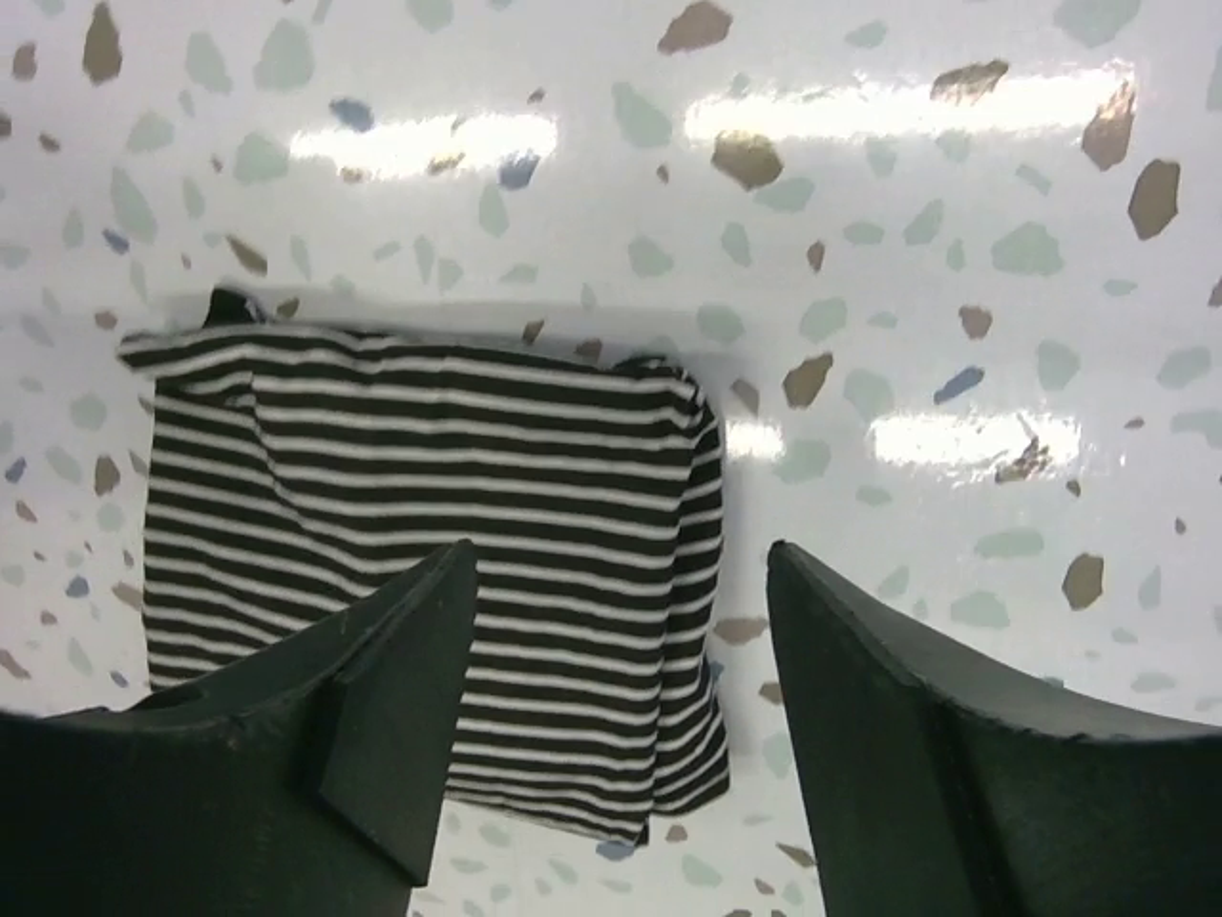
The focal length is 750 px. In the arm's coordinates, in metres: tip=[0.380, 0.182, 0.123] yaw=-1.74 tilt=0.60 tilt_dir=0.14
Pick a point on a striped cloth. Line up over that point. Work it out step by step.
Striped cloth: pixel (325, 457)
Going straight down, the gripper lands at: (679, 449)
Gap right in the picture ≈ -0.115 m
Gap up in the picture ≈ -0.008 m
Picture right, in the arm's axes = (cos(yaw), sin(yaw)) = (cos(-1.74), sin(-1.74)) = (-0.168, -0.986)
Picture up, in the arm's axes = (-sin(yaw), cos(yaw)) = (0.986, -0.168)
Move = gap right * picture right + gap up * picture up = -0.115 * (-0.168, -0.986) + (-0.008) * (0.986, -0.168) = (0.011, 0.115) m
Target = tip + move = (0.380, 0.182) + (0.011, 0.115) = (0.391, 0.297) m
Distance to move = sqrt(0.011^2 + 0.115^2) = 0.116 m
Lined up before moving (within 0.02 m)? 0.116 >= 0.02, so no
